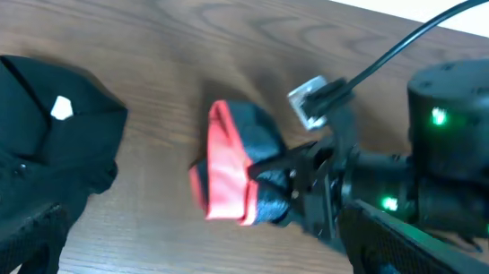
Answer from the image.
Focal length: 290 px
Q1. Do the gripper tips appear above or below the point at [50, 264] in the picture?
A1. Above

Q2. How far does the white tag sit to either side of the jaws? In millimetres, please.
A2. Left: 192 millimetres

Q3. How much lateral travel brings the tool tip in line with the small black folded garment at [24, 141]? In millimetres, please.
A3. Left: 216 millimetres

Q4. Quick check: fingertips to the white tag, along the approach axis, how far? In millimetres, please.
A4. ~281 millimetres

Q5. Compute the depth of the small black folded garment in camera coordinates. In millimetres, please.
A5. ~346 millimetres

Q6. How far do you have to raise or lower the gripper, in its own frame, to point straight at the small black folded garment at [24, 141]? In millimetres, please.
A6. Down: 110 millimetres

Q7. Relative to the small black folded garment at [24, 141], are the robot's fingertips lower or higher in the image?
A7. Lower

